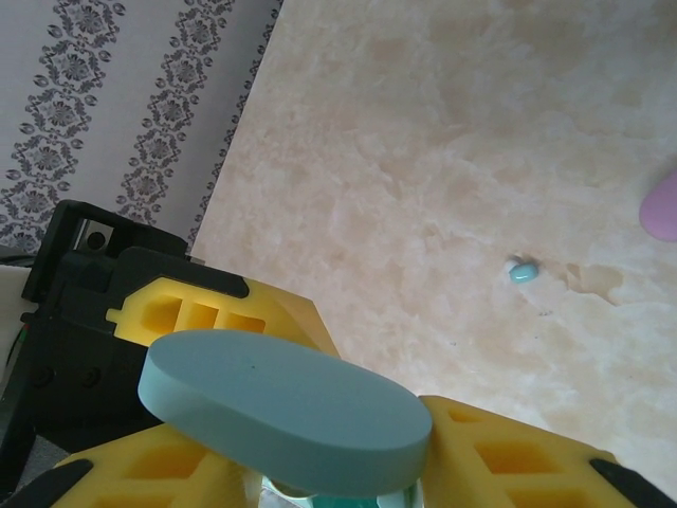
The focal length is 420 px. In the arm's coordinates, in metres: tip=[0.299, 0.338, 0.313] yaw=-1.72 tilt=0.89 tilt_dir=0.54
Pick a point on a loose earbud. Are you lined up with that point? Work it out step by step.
Loose earbud: pixel (523, 272)
Going straight down, the gripper lands at: (571, 361)
Error right in the image ≈ -0.028 m
Error up in the image ≈ 0.073 m
Image right, in the arm's axes = (cos(yaw), sin(yaw)) = (cos(-1.72), sin(-1.72)) = (-0.149, -0.989)
Image up, in the arm's axes = (-sin(yaw), cos(yaw)) = (0.989, -0.149)
Move = error right × image right + error up × image up = -0.028 × (-0.149, -0.989) + 0.073 × (0.989, -0.149) = (0.076, 0.017) m
Goal = tip + move = (0.299, 0.338) + (0.076, 0.017) = (0.375, 0.355) m
Length of the move = √(0.076² + 0.017²) = 0.078 m
Lined up (within 0.02 m)? 0.078 ≥ 0.02, so no
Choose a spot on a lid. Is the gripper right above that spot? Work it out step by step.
Lid: pixel (286, 407)
Going straight down, the gripper lands at: (571, 361)
Error right in the image ≈ 0.006 m (as if seen from straight overhead; perspective puts the point's pixel left of the landing spot)
Error up in the image ≈ 0.005 m (as if seen from straight overhead; perspective puts the point's pixel below the landing spot)
Image right, in the arm's axes = (cos(yaw), sin(yaw)) = (cos(-1.72), sin(-1.72)) = (-0.149, -0.989)
Image up, in the arm's axes = (-sin(yaw), cos(yaw)) = (0.989, -0.149)
Move = error right × image right + error up × image up = 0.006 × (-0.149, -0.989) + 0.005 × (0.989, -0.149) = (0.004, -0.007) m
Goal = tip + move = (0.299, 0.338) + (0.004, -0.007) = (0.303, 0.331) m
Length of the move = √(0.004² + (-0.007)²) = 0.008 m
Lined up (within 0.02 m)? 0.008 < 0.02, so yes
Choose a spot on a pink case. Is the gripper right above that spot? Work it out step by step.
Pink case: pixel (663, 206)
Going straight down, the gripper lands at: (571, 361)
Error right in the image ≈ 0.071 m
Error up in the image ≈ 0.107 m
Image right, in the arm's axes = (cos(yaw), sin(yaw)) = (cos(-1.72), sin(-1.72)) = (-0.149, -0.989)
Image up, in the arm's axes = (-sin(yaw), cos(yaw)) = (0.989, -0.149)
Move = error right × image right + error up × image up = 0.071 × (-0.149, -0.989) + 0.107 × (0.989, -0.149) = (0.095, -0.086) m
Goal = tip + move = (0.299, 0.338) + (0.095, -0.086) = (0.394, 0.252) m
Length of the move = √(0.095² + (-0.086)²) = 0.128 m
Lined up (within 0.02 m)? 0.128 ≥ 0.02, so no
